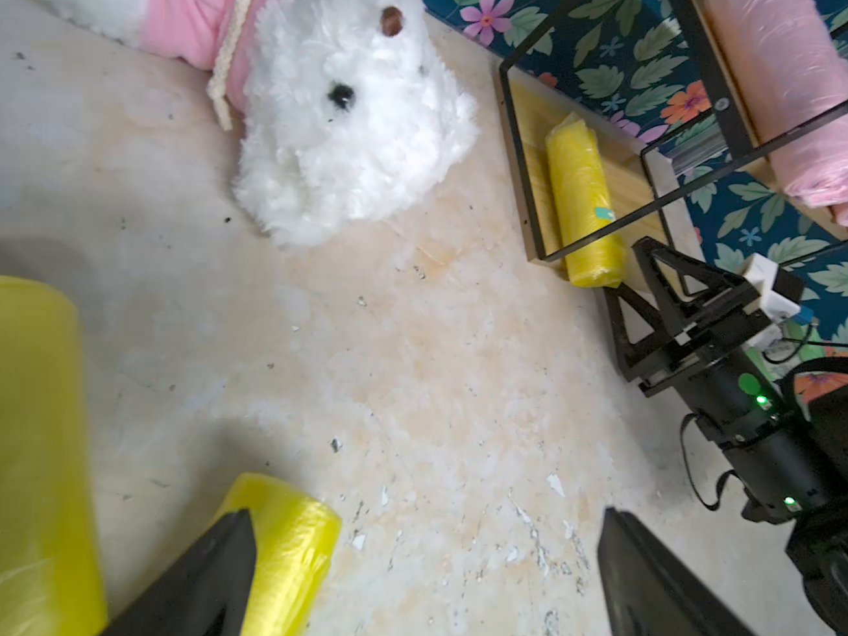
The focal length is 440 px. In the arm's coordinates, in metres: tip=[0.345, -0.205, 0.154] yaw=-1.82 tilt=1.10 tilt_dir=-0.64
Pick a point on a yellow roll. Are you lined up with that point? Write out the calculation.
Yellow roll: pixel (579, 182)
Going straight down, the gripper lands at: (283, 539)
Offset right in the picture ≈ 0.221 m
Offset up in the picture ≈ 0.265 m
Picture right, in the arm's axes = (cos(yaw), sin(yaw)) = (cos(-1.82), sin(-1.82)) = (-0.247, -0.969)
Picture up, in the arm's axes = (-sin(yaw), cos(yaw)) = (0.969, -0.247)
Move = offset right · picture right + offset up · picture up = 0.221 · (-0.247, -0.969) + 0.265 · (0.969, -0.247) = (0.202, -0.280) m
Target = tip + move = (0.345, -0.205) + (0.202, -0.280) = (0.547, -0.485) m
Distance to move = √(0.202² + (-0.280)²) = 0.345 m
Lined up (within 0.02 m)? 0.345 ≥ 0.02, so no
